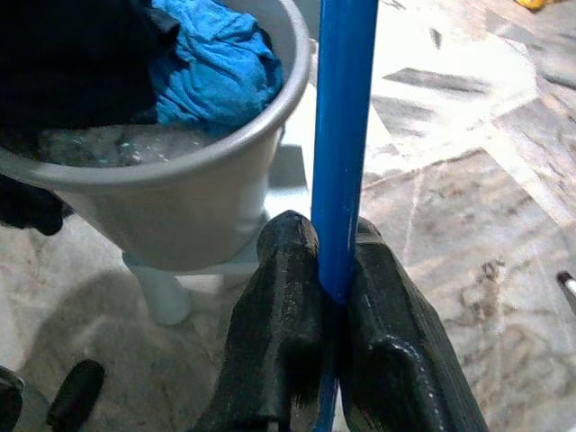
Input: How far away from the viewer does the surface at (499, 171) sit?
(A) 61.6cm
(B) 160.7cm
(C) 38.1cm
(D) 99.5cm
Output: (D) 99.5cm
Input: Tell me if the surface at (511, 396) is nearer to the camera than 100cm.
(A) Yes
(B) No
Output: (A) Yes
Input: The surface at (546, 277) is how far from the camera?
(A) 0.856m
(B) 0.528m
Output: (A) 0.856m
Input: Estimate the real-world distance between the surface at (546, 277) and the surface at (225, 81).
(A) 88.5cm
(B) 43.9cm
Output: (A) 88.5cm
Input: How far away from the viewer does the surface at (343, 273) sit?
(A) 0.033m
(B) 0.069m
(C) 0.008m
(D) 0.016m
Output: (B) 0.069m
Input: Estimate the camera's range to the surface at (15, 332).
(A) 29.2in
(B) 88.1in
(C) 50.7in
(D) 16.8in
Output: (A) 29.2in
